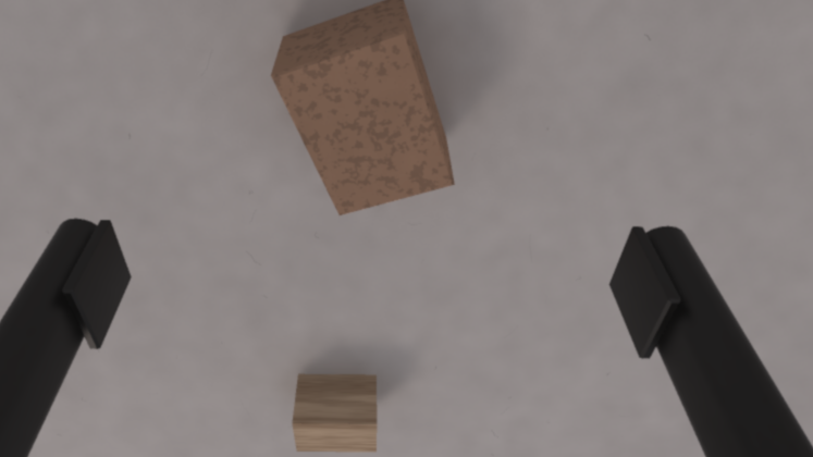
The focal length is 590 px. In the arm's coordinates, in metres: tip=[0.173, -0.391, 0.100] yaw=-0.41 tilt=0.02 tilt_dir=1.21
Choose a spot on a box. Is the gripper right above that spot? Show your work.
Box: at (365, 107)
Spot straight below the gripper: (371, 79)
Offset right in the image ≈ -0.002 m
Offset up in the image ≈ -0.010 m
Image right, in the arm's axes = (cos(yaw), sin(yaw)) = (cos(-0.41), sin(-0.41)) = (0.917, -0.399)
Image up, in the arm's axes = (-sin(yaw), cos(yaw)) = (0.399, 0.917)
Move = offset right · image right + offset up · image up = -0.002 · (0.917, -0.399) + (-0.010) · (0.399, 0.917) = (-0.006, -0.008) m
New position = tip + move = (0.173, -0.391) + (-0.006, -0.008) = (0.167, -0.399) m
Length of the move = √((-0.006)² + (-0.008)²) = 0.010 m
Lined up (within 0.02 m)? 0.010 < 0.02, so yes
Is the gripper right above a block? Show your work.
Block: at (335, 412)
Spot straight below the gripper: (371, 79)
Offset right in the image ≈ -0.017 m
Offset up in the image ≈ -0.207 m
Image right, in the arm's axes = (cos(yaw), sin(yaw)) = (cos(-0.41), sin(-0.41)) = (0.917, -0.399)
Image up, in the arm's axes = (-sin(yaw), cos(yaw)) = (0.399, 0.917)
Move = offset right · image right + offset up · image up = -0.017 · (0.917, -0.399) + (-0.207) · (0.399, 0.917) = (-0.098, -0.183) m
New position = tip + move = (0.173, -0.391) + (-0.098, -0.183) = (0.075, -0.574) m
Length of the move = √((-0.098)² + (-0.183)²) = 0.208 m
Lined up (within 0.02 m)? 0.208 ≥ 0.02, so no
